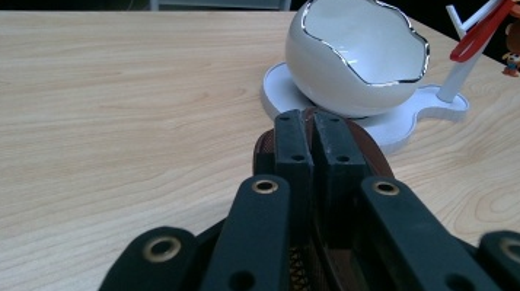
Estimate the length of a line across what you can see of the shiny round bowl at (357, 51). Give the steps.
True size ≈ 12.2 cm
Edge pixels: (291, 28), (419, 84)
Size in the image = √((419 - 291)² + (84 - 28)²) = 140 px
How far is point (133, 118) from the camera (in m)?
0.277
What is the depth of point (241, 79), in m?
0.365
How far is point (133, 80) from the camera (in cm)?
32.4
